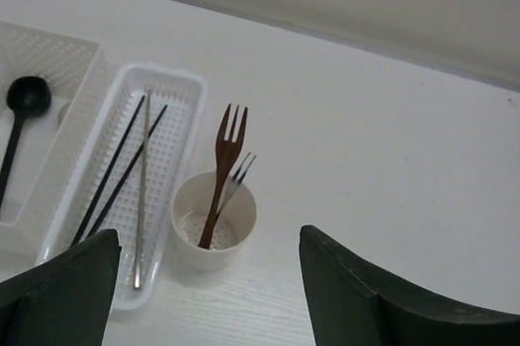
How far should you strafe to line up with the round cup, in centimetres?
Left by 2.3 cm
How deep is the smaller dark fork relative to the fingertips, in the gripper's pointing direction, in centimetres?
Approx. 16.6 cm
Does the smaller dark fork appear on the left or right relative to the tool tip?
Right
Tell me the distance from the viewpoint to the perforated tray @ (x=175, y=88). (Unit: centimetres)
Approx. 47.0 cm
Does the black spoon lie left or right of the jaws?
Left
